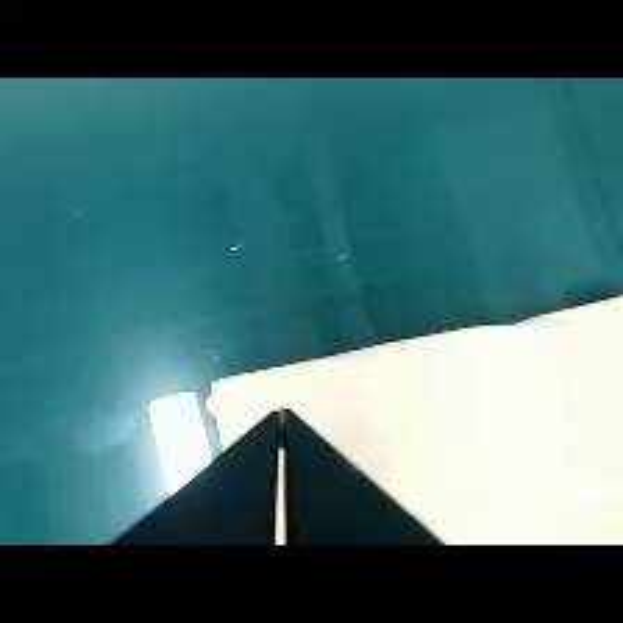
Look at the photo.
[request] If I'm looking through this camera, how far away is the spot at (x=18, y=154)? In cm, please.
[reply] Roughly 49.0 centimeters.
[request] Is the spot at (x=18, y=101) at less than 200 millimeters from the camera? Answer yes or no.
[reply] No.
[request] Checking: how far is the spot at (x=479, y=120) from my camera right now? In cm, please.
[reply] Roughly 50.1 centimeters.
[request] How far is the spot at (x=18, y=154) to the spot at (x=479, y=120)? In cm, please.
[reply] Roughly 34.3 centimeters.
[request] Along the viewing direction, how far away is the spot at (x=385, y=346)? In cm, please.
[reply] Roughly 45.8 centimeters.
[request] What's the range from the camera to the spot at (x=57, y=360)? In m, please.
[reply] Roughly 0.462 meters.
